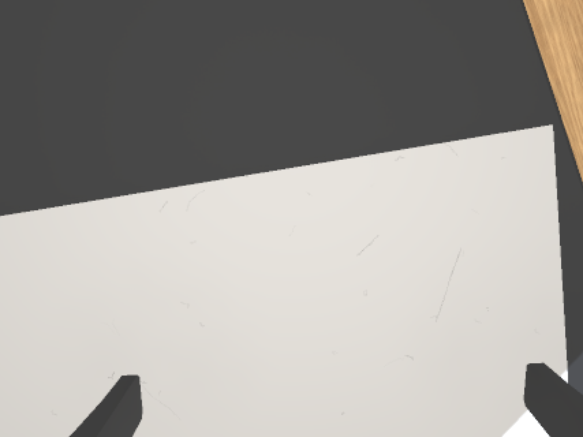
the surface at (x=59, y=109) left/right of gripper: Left.
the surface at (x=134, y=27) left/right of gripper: Left.
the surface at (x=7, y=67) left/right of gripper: Left.
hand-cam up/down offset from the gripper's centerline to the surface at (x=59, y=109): Up 7.5 cm.
